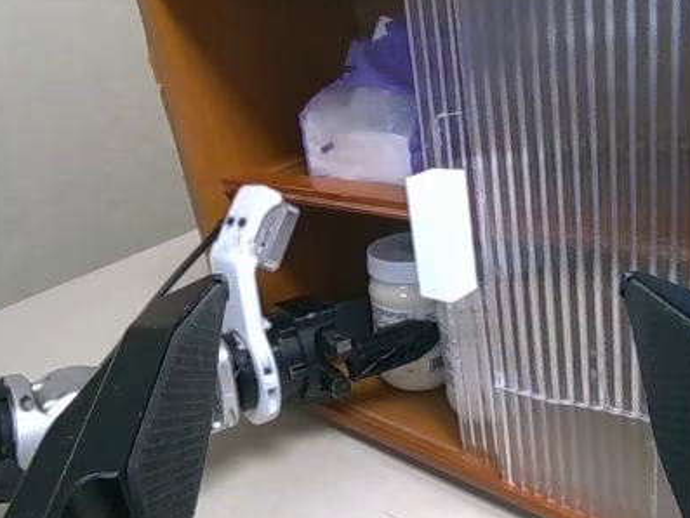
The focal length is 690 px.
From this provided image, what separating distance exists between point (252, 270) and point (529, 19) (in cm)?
19.1

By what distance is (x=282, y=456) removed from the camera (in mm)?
441

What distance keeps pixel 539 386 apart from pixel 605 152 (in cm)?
11.6

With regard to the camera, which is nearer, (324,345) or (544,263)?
(544,263)

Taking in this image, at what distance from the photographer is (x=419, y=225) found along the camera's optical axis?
0.993ft

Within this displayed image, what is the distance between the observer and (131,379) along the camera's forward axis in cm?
7.9

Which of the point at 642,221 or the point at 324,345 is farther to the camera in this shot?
the point at 324,345

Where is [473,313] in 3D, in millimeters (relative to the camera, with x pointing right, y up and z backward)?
(61, -26, -326)

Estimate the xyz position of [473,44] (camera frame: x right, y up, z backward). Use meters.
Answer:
(0.051, 0.085, -0.270)

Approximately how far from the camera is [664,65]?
0.729 feet

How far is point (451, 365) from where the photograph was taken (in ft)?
1.18

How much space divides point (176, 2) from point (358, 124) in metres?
0.14

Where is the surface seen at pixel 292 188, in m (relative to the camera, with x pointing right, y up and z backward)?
(-0.031, 0.042, -0.416)

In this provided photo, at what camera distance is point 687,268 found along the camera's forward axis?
0.24m

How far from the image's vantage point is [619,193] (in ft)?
0.82

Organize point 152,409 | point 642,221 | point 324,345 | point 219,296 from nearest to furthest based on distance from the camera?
1. point 152,409
2. point 219,296
3. point 642,221
4. point 324,345

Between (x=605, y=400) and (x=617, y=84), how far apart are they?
5.26 inches

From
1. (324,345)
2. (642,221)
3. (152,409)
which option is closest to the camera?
(152,409)

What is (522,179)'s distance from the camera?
27.7cm

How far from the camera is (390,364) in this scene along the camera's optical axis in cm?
39.1

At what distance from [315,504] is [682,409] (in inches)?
13.24

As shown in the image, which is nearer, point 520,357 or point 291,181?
point 520,357

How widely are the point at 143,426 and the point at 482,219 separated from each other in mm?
242
